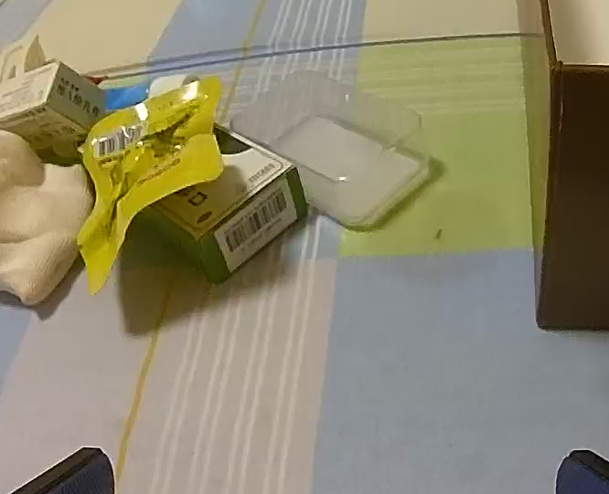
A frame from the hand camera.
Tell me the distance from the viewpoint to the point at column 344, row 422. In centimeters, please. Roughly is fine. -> 24 cm
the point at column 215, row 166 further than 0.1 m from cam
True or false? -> true
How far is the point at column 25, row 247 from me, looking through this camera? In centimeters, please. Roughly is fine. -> 30 cm
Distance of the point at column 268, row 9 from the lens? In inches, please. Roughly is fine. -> 18 in
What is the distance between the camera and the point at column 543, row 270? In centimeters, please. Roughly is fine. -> 23 cm
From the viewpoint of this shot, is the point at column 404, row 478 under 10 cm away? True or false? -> false
